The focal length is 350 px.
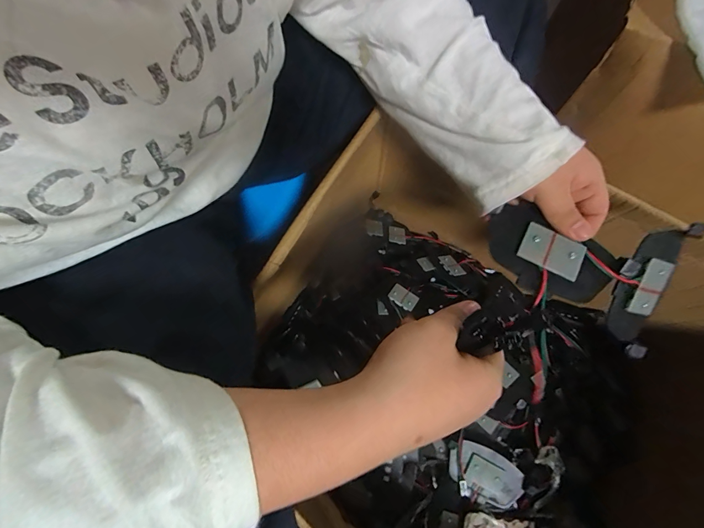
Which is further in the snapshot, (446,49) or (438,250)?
(438,250)

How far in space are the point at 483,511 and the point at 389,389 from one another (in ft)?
1.341

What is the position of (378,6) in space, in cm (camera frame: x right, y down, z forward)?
(2.0, -19.6, 26.4)

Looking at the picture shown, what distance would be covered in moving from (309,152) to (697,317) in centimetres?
51.7

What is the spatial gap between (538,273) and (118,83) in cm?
28.3

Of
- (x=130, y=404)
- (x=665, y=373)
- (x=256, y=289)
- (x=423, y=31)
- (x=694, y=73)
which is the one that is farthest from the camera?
(x=665, y=373)

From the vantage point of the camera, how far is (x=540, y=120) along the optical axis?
245 millimetres

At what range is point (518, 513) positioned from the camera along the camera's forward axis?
1.504ft

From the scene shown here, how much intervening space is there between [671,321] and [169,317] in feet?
1.913

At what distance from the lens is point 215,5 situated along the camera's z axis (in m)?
0.161

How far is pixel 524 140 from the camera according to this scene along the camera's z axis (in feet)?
0.803

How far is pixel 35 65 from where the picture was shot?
0.457ft

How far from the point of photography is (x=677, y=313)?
438 millimetres

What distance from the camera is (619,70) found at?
463 mm

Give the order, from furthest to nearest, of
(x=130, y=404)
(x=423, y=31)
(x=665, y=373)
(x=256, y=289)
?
1. (x=665, y=373)
2. (x=256, y=289)
3. (x=423, y=31)
4. (x=130, y=404)

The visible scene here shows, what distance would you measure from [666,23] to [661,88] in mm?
76

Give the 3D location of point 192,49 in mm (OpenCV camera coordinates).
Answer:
(-73, -98, 160)

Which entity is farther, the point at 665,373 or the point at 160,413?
the point at 665,373

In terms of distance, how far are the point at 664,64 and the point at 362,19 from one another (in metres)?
0.413

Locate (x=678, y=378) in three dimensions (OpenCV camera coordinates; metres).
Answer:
(0.469, 0.165, 0.500)

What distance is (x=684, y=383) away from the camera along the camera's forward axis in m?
0.494

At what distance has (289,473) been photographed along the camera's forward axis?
0.149 m

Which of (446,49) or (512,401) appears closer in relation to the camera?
(446,49)
